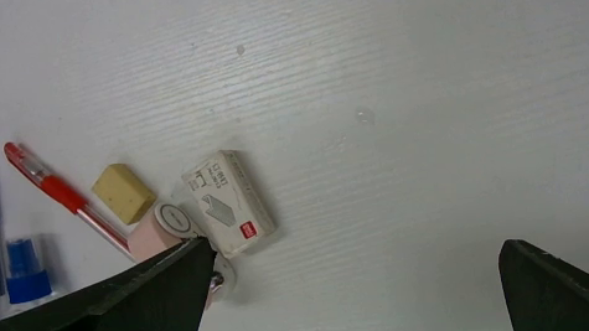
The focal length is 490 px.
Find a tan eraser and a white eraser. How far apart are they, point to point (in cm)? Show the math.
Tan eraser: at (122, 190), depth ≈ 28.9 cm
White eraser: at (237, 217), depth ≈ 27.1 cm
Offset in the image plane ≈ 7.5 cm
Depth offset = 28.9 − 27.1 = 1.8 cm
Distance = √(offset in the image plane² + depth offset²) = √(7.5² + 1.8²) = 7.7 cm
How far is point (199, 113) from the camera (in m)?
0.29
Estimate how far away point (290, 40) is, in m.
0.27
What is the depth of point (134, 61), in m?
0.29
